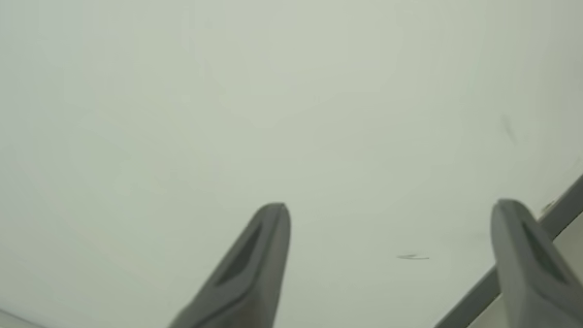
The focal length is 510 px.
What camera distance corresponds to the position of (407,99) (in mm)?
715

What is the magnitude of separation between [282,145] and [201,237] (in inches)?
8.74

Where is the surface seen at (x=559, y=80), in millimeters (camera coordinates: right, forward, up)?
(364, 674, 115)

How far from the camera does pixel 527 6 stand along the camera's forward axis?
63.9cm

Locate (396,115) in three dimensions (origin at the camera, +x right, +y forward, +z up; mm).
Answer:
(151, 727, 70)

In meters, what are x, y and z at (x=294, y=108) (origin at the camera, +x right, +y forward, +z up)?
(0.009, 0.745, 0.076)

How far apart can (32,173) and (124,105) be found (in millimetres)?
203

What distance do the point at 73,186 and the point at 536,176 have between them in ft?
2.330

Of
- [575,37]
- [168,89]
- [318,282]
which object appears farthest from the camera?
[318,282]

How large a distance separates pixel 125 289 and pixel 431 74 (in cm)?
64.2

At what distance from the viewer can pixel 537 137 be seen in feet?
2.338

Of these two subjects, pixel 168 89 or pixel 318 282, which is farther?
pixel 318 282

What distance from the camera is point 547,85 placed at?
2.226 feet

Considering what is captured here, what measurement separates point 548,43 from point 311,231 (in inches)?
17.20

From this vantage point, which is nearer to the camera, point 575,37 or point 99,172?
point 575,37

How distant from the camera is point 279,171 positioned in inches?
31.26

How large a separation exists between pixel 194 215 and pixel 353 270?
27.6 cm

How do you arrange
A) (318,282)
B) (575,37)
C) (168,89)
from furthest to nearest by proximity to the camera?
(318,282) > (168,89) > (575,37)

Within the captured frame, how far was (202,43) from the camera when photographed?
72.2 cm

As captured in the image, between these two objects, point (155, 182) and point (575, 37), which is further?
point (155, 182)

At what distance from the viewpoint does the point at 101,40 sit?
0.735m

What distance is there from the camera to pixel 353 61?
0.702 meters

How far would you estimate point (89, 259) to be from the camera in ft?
3.015
